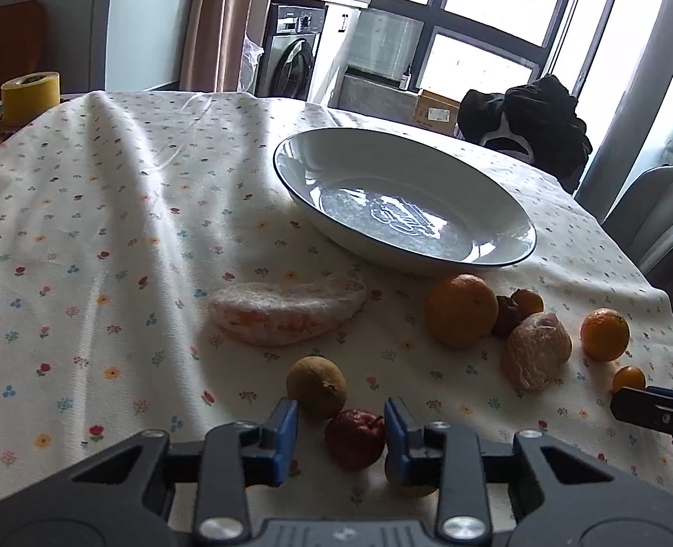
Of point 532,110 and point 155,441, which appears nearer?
point 155,441

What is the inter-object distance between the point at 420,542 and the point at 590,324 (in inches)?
10.07

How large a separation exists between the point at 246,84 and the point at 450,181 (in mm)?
1342

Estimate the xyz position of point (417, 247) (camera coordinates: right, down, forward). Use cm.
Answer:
(5.8, -1.9, 29.1)

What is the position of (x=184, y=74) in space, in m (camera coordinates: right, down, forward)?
(-0.449, -0.600, 1.076)

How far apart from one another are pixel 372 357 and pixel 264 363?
0.055 metres

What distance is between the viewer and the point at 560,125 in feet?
3.544

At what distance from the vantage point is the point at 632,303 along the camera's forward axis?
0.321 metres

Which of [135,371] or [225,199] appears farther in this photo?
[225,199]

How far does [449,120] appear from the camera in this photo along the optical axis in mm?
2301

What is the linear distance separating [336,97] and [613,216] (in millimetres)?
2111

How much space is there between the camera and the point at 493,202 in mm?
342

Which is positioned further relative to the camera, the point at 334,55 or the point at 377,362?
the point at 334,55

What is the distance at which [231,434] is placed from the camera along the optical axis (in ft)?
0.296

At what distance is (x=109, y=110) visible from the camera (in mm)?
385

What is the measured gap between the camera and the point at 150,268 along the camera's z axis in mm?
210

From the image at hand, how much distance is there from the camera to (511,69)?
2403mm

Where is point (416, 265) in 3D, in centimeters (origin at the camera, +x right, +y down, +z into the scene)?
(4.5, -0.5, 23.3)

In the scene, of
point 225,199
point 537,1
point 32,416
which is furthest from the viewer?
point 537,1

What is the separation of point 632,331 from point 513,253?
0.150 m

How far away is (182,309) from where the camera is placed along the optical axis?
0.197 metres

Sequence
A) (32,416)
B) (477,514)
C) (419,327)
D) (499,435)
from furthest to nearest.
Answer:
(419,327) → (499,435) → (32,416) → (477,514)

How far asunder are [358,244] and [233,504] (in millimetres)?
185
